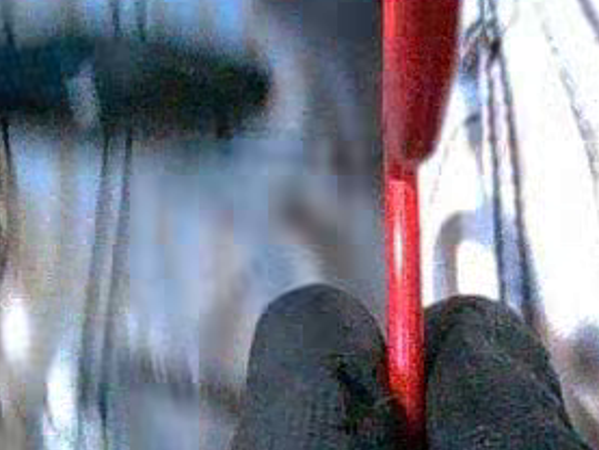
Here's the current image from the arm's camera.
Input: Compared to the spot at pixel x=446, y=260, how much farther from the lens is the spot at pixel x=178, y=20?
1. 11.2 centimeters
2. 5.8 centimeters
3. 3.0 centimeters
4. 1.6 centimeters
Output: 2
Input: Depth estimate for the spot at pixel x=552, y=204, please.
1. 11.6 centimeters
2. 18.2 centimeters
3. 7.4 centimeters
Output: 1
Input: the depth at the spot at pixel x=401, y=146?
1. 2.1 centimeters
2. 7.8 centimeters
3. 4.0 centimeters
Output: 2
